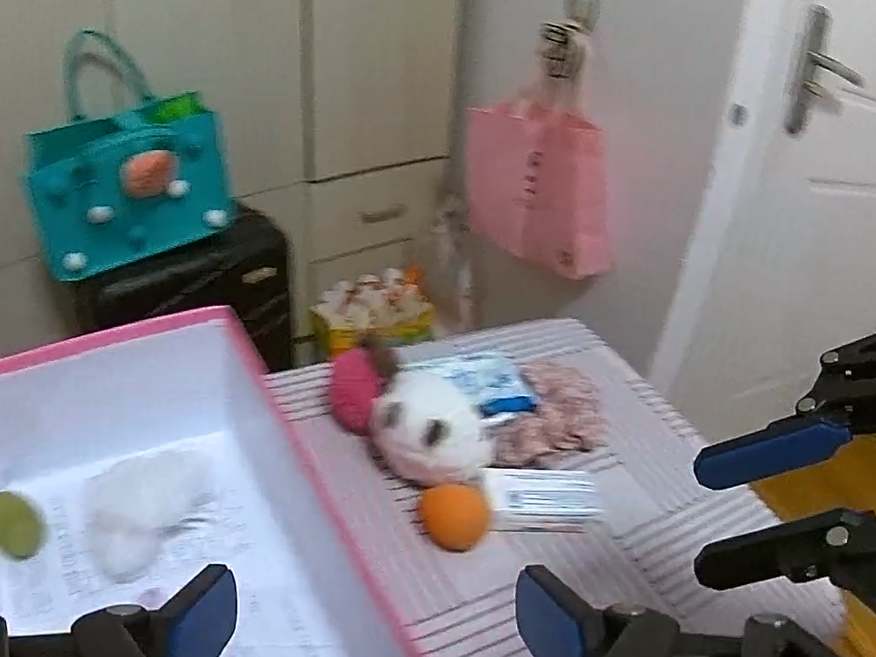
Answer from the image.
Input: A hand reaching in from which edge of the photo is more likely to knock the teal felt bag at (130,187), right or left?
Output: left
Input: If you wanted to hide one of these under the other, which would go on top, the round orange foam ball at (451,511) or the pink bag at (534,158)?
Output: the pink bag
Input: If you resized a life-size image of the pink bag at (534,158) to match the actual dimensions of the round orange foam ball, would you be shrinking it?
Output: yes
